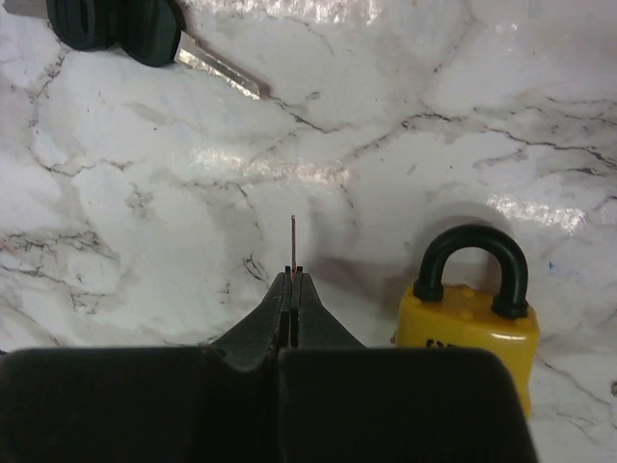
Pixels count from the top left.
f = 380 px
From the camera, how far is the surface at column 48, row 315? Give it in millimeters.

Roughly 230 mm.

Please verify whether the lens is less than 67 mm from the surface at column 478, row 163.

no

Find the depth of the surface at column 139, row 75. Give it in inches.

Depth: 5.8 in.

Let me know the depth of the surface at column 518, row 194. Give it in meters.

I'd say 0.124 m.

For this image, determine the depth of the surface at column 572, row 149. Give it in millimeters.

Approximately 115 mm.

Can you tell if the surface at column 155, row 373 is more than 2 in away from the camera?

no

